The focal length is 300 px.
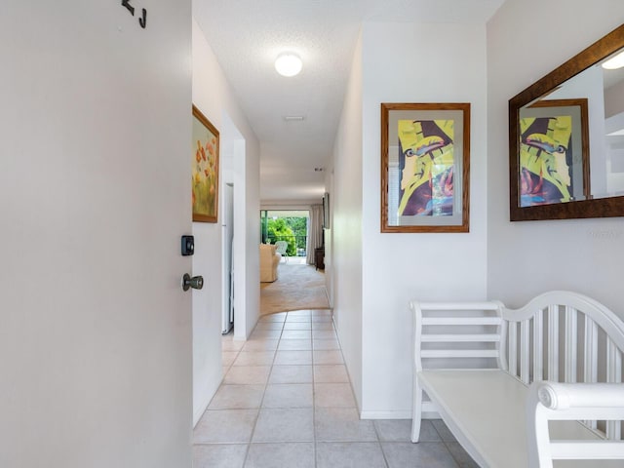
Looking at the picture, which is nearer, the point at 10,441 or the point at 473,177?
the point at 10,441

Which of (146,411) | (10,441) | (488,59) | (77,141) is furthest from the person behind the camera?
(488,59)

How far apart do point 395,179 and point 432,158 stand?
10.1 inches

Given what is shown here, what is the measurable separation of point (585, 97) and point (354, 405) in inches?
78.2

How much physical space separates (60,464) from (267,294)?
16.9 ft

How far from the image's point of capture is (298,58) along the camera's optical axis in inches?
81.1

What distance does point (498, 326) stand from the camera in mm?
1564

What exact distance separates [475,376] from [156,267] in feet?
4.85

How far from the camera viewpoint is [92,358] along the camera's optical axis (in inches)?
26.1

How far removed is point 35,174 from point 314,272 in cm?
864

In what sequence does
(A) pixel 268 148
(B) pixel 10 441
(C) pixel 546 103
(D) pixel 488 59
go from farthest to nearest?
(A) pixel 268 148 → (D) pixel 488 59 → (C) pixel 546 103 → (B) pixel 10 441

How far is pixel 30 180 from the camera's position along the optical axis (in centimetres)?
52

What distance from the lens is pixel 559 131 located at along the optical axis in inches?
48.7

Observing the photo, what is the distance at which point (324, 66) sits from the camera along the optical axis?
2238 millimetres

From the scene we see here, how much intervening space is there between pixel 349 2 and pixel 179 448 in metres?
2.19

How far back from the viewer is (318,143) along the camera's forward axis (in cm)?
411

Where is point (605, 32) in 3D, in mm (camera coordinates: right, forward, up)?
(1033, 1053, 708)

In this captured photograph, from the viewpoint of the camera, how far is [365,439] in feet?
5.41

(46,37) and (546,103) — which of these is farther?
(546,103)

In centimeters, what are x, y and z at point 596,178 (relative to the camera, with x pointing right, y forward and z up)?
(101, 107, 20)

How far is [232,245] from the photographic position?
12.0 feet

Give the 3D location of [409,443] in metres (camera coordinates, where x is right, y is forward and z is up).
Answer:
(0.53, 1.62, -1.13)

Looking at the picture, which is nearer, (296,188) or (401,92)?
(401,92)
